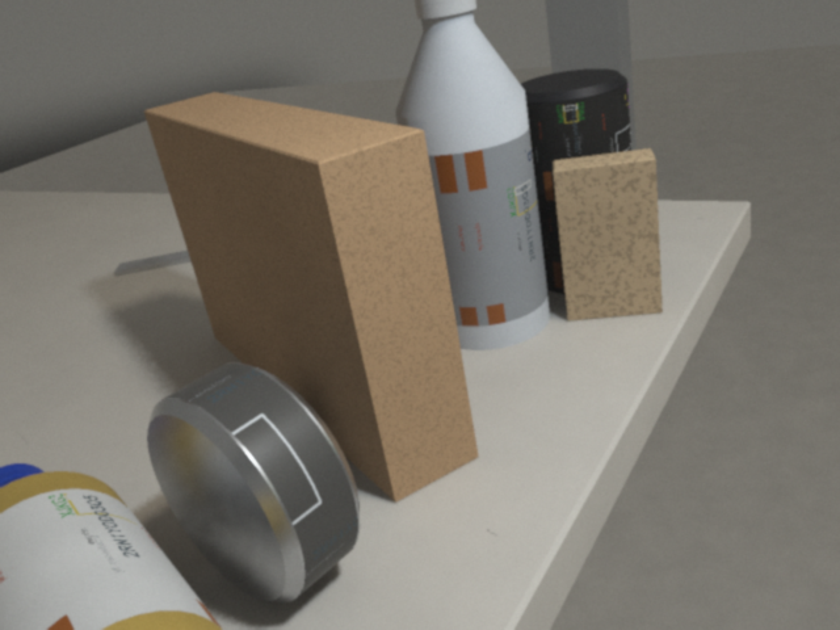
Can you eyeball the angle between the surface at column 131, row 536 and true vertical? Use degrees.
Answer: approximately 41°
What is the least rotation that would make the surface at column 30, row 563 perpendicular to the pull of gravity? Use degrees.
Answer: approximately 10°
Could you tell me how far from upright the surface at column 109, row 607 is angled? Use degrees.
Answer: approximately 77°
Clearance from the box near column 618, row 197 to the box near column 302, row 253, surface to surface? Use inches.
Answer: approximately 4 inches
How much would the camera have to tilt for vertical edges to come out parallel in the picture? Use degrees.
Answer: approximately 25°
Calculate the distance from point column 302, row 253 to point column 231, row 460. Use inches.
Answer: approximately 4 inches
